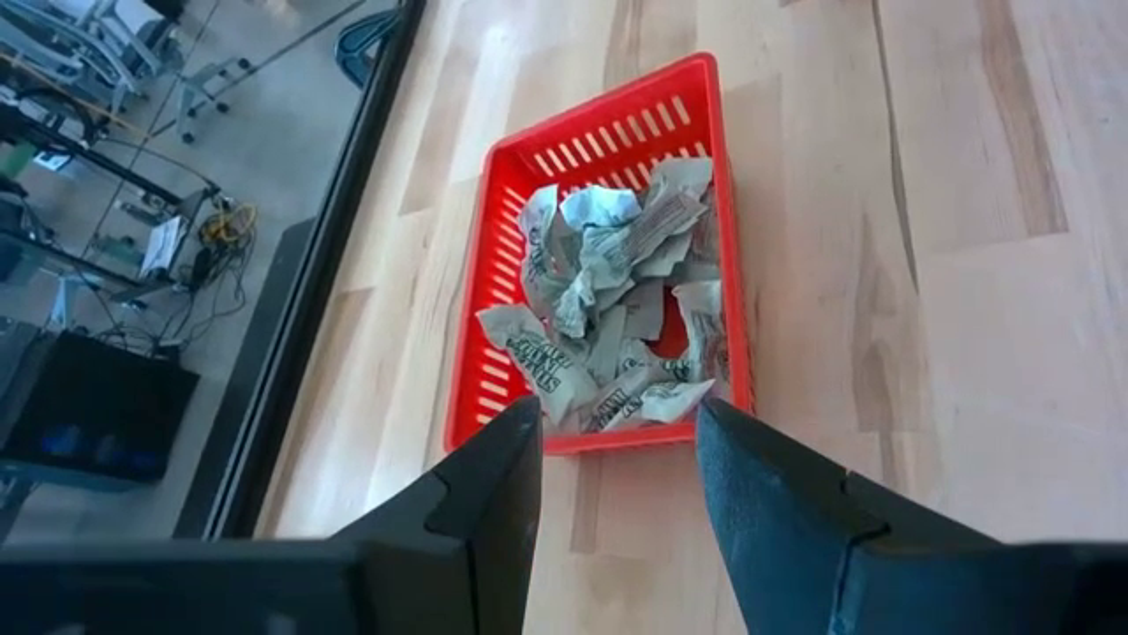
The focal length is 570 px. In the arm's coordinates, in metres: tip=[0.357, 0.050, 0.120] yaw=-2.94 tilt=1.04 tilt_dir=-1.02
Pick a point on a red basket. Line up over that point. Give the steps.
Red basket: pixel (601, 143)
Spot straight below the gripper: (772, 545)
Offset right in the image ≈ -0.031 m
Offset up in the image ≈ 0.167 m
Image right, in the arm's axes = (cos(yaw), sin(yaw)) = (cos(-2.94), sin(-2.94)) = (-0.980, -0.200)
Image up, in the arm's axes = (-sin(yaw), cos(yaw)) = (0.200, -0.980)
Move = offset right · image right + offset up · image up = -0.031 · (-0.980, -0.200) + 0.167 · (0.200, -0.980) = (0.064, -0.157) m
New position = tip + move = (0.357, 0.050) + (0.064, -0.157) = (0.421, -0.107) m
Distance to move = √(0.064² + (-0.157)²) = 0.170 m
Already lined up (within 0.02 m)? 0.170 ≥ 0.02, so no
